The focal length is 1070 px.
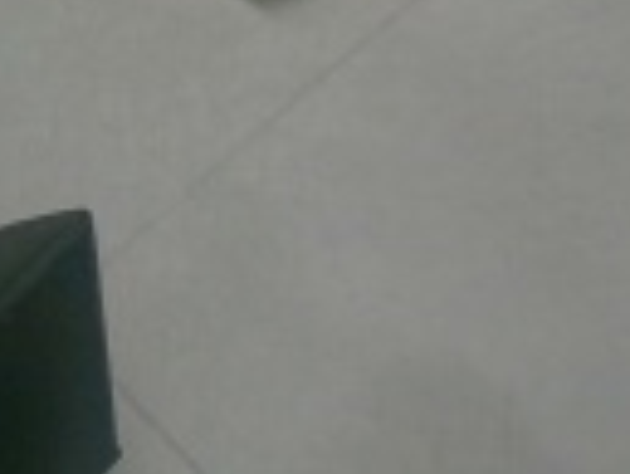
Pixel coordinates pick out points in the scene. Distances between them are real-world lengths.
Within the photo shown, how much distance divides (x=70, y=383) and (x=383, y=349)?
0.047 metres

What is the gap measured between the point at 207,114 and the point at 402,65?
28 millimetres

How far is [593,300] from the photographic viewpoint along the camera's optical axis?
0.126 m

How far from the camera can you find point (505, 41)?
0.480ft

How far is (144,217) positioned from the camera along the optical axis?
0.469 ft

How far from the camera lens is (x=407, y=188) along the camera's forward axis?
0.138 meters

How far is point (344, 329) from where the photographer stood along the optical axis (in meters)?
0.130

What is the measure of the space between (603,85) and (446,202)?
0.091 feet

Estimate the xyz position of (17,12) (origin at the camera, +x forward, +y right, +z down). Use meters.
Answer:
(0.164, -0.043, -0.034)

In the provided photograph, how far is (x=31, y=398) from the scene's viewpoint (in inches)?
3.32

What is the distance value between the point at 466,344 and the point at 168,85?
5.8 cm

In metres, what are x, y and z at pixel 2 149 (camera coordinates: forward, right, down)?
(0.152, -0.042, -0.012)

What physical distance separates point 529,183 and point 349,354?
1.26 inches

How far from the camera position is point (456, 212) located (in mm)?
135

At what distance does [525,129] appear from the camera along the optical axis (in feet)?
0.456

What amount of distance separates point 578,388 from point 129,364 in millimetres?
54

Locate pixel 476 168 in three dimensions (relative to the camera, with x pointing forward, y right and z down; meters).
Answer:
(0.138, 0.021, -0.009)

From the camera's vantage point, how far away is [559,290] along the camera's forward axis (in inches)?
5.02
